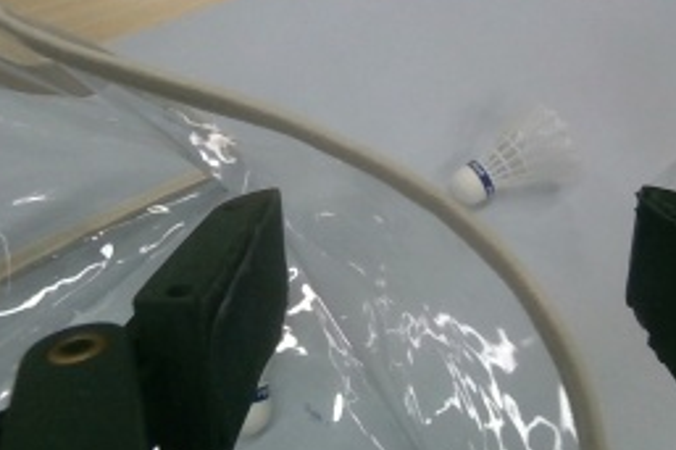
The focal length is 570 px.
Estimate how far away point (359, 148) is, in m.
0.375
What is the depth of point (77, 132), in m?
0.341
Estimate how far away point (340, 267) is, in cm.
34.5
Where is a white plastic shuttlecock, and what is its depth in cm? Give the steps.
Pixel: (532, 156)
Edge pixels: (453, 175), (568, 137)
Size in pixels = √((568 - 453)² + (175 - 137)²) = 121 px
True size ≈ 7.6 cm
Distance = focal length · true size / size in pixels = 570 · 7.6 / 121 = 35.8 cm
